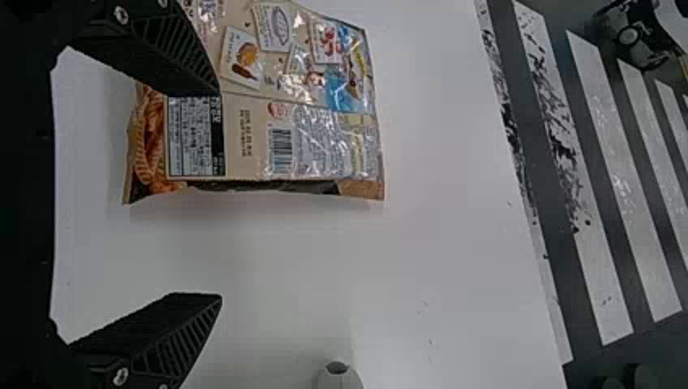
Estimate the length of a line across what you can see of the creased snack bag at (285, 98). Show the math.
Actual size ~ 19.5 cm
Opposite edges: (136, 102), (373, 97)
Size in pixels = sqrt((373 - 136)**2 + (102 - 97)**2) = 237 px
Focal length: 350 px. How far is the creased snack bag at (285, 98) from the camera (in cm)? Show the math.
Distance from the camera = focal length * actual size / size in pixels = 350 * 19.5 / 237 = 28.8 cm
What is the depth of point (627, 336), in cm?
205.2
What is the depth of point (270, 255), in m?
0.281
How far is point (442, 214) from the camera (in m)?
0.399
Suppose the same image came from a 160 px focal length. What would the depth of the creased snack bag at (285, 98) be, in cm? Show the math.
Distance from the camera = focal length * actual size / size in pixels = 160 * 19.5 / 237 = 13.2 cm
